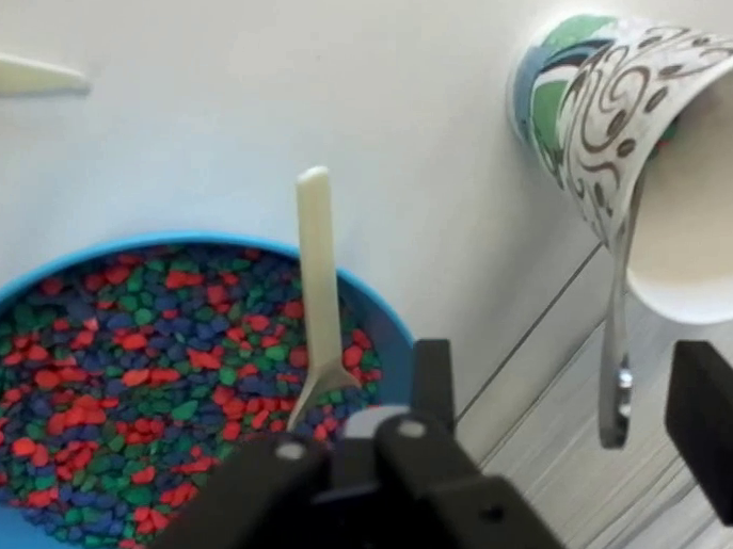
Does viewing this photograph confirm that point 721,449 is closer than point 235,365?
Yes

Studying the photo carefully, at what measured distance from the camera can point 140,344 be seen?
0.28 m

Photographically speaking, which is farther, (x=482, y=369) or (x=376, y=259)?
(x=482, y=369)

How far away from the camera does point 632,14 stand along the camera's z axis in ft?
1.01

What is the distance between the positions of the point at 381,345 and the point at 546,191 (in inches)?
4.08

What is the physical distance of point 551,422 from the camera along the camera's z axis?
371 mm

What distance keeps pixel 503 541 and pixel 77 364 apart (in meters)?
0.23

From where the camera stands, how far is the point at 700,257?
0.848 feet

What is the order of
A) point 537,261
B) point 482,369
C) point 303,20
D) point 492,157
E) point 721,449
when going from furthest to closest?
point 482,369 → point 537,261 → point 492,157 → point 303,20 → point 721,449

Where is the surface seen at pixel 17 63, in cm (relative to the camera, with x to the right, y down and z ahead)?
(-10.9, -6.6, 25.9)

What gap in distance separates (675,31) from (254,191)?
0.514ft

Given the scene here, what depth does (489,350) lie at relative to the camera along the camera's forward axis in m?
0.37

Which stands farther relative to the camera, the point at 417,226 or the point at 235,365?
the point at 417,226

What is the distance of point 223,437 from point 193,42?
0.492ft

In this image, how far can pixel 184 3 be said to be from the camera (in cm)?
26.5

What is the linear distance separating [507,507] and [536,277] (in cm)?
27.0

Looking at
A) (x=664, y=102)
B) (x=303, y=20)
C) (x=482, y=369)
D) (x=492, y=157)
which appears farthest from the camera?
(x=482, y=369)

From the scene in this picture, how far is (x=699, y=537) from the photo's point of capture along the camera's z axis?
0.878ft

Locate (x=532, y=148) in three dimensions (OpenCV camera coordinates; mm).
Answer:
(64, -48, 299)

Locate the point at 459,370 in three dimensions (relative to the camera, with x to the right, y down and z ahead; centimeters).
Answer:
(4.5, 4.6, 37.1)

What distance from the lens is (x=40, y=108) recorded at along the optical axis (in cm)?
26.9

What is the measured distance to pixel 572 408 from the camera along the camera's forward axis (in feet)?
1.20

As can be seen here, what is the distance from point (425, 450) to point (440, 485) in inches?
0.66
